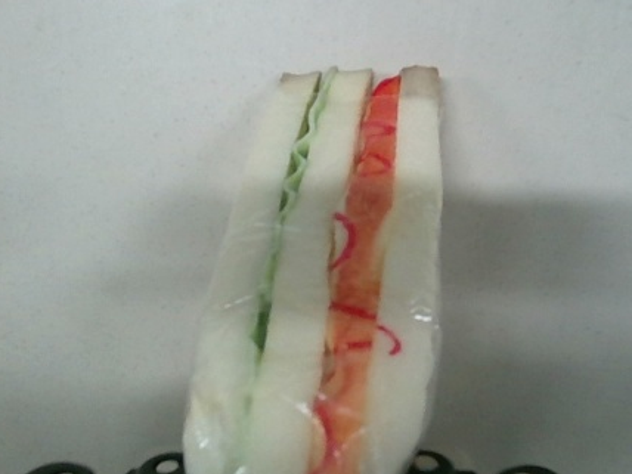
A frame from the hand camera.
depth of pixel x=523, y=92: 7 inches
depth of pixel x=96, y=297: 8 inches
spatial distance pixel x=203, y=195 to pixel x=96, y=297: 2 inches
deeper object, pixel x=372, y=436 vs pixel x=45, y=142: pixel x=45, y=142
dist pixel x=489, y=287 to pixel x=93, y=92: 5 inches
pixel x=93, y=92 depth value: 7 inches
